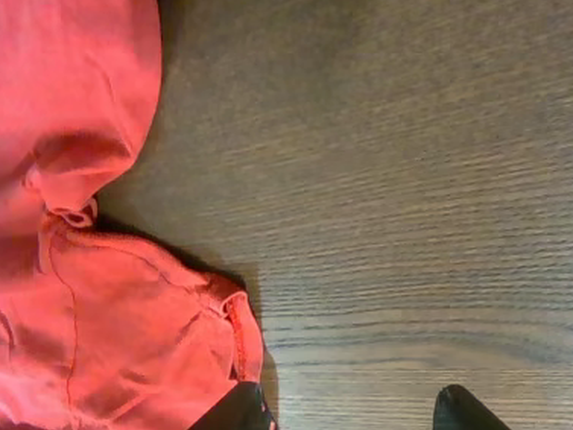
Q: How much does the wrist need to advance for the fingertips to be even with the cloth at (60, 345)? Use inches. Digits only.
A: 6.0
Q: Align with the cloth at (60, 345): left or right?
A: left
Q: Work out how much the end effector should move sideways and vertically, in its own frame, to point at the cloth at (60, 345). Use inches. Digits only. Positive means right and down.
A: [-6.5, 4.2]
